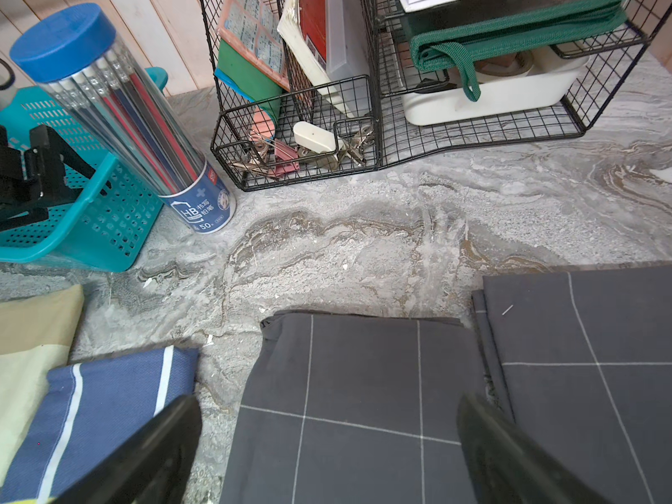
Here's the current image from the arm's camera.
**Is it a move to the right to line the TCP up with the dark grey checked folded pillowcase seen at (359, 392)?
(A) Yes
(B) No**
(A)

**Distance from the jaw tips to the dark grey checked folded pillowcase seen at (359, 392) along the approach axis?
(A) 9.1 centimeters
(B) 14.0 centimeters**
(A)

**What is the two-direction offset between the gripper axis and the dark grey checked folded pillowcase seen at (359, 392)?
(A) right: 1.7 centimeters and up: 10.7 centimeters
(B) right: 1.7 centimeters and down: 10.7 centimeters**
(B)

